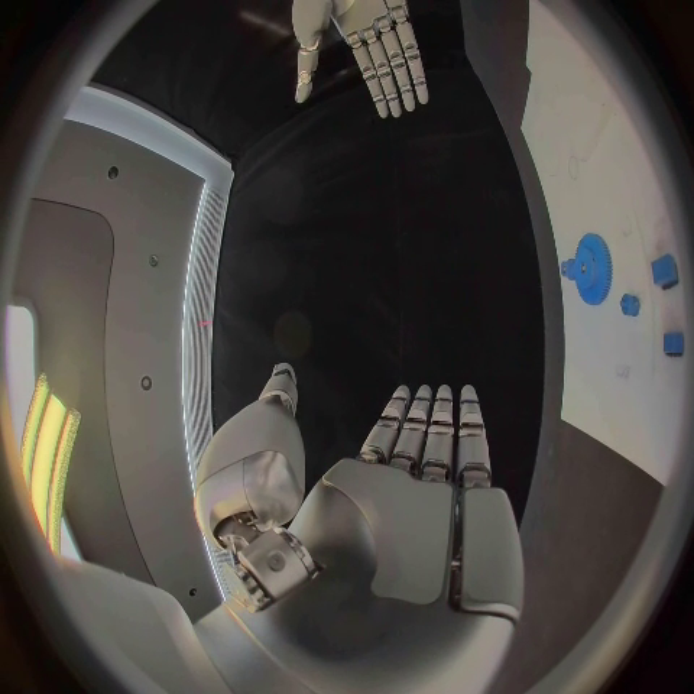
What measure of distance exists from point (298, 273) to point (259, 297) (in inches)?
10.75

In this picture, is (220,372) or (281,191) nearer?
(281,191)

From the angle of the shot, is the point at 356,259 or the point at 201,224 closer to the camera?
the point at 356,259

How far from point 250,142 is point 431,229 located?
1510 mm

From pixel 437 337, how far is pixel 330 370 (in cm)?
37.0

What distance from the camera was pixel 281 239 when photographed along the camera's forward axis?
0.844 m

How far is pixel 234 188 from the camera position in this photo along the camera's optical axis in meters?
1.144

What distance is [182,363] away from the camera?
38.05 inches

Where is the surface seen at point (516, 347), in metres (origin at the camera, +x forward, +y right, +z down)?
(0.416, 0.441, -0.002)

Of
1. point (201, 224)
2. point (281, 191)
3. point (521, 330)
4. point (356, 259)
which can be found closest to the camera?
point (521, 330)

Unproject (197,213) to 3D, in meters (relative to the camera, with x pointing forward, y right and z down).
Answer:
(1.009, -1.063, -0.754)

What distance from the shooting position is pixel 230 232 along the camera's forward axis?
1116 millimetres

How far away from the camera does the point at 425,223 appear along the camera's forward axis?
0.536 metres

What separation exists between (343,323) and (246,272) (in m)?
0.682

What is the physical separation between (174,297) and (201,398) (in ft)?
1.781

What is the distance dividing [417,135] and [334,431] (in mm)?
905

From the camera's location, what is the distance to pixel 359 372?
0.644 meters

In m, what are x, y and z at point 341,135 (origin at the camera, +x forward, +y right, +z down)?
(0.686, -0.038, -0.760)

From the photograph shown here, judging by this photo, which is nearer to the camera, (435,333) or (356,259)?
(435,333)

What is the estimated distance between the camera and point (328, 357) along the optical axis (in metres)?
0.702

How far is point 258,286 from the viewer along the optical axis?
91.8 centimetres

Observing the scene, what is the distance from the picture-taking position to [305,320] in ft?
2.484

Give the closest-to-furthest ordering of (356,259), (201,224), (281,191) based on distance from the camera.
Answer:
(356,259) → (281,191) → (201,224)
